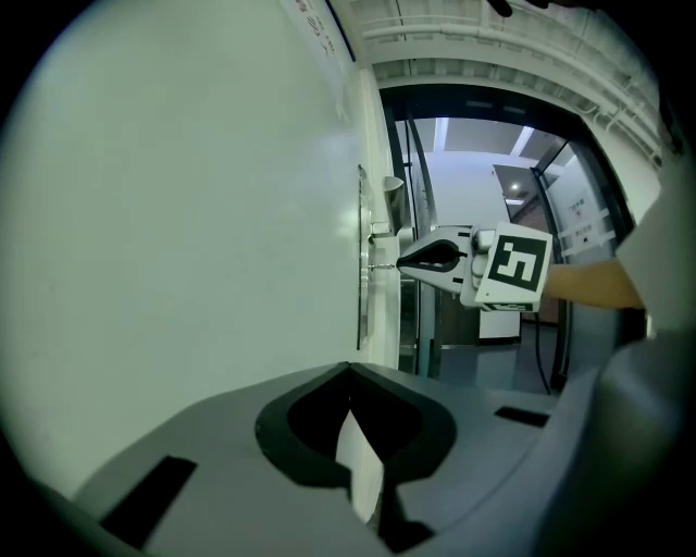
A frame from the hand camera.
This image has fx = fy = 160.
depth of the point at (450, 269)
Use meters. About 0.204 m
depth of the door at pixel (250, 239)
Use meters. About 0.082 m
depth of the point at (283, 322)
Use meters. About 0.105 m
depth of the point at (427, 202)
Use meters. About 0.646 m
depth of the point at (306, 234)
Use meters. About 0.131 m
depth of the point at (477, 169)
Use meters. About 2.508 m
